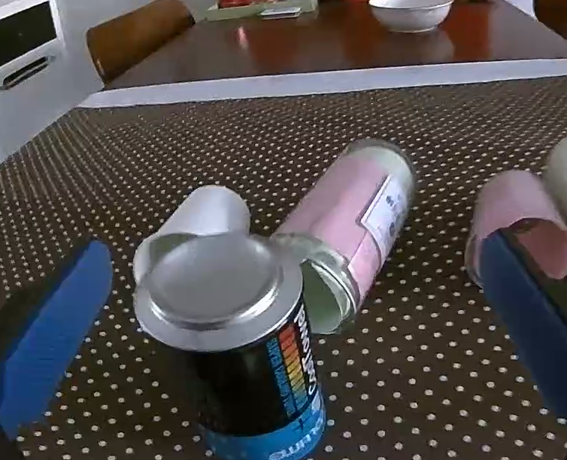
The camera is separated from pixel (387, 75) by 23.9 inches.
Out of pixel (487, 258) and pixel (452, 260), closest to the camera is pixel (487, 258).
Pixel (517, 429) is at a depth of 7.9 inches.
